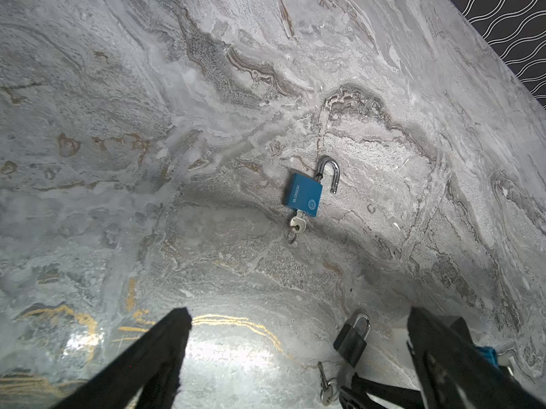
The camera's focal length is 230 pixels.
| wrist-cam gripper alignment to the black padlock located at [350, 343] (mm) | 56 to the right, then 162 down |
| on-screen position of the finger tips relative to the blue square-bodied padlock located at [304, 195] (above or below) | below |
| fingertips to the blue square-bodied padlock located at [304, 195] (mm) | 155 |
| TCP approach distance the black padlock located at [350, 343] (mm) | 91 |
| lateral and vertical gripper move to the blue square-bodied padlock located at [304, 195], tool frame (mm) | 7 to the right, then 24 down |
